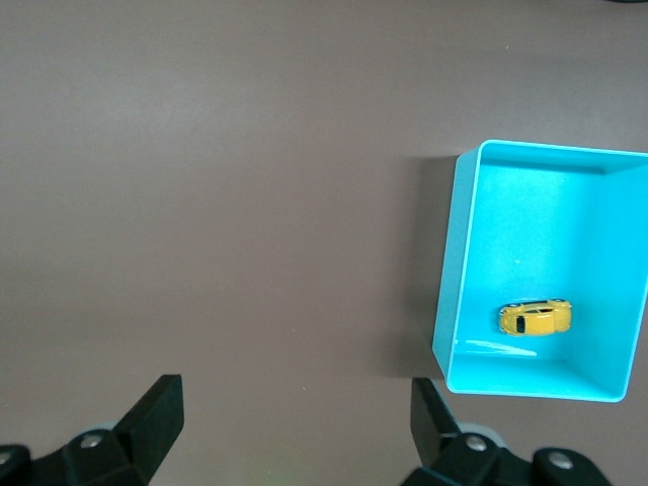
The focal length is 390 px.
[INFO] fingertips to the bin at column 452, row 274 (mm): 410
